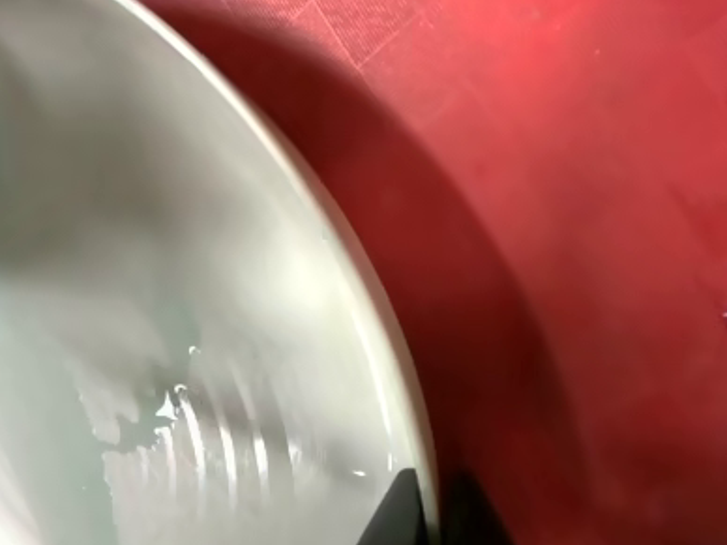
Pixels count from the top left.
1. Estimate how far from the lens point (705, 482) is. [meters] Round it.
Roughly 0.08 meters.
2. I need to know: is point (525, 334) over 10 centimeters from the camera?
No
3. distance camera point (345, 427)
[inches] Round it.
I'd say 4 inches.
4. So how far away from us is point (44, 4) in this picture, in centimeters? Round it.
That's 11 centimeters.
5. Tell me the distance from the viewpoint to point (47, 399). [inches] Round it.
Its depth is about 5 inches.
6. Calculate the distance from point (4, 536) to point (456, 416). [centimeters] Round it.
Best guess: 11 centimeters.
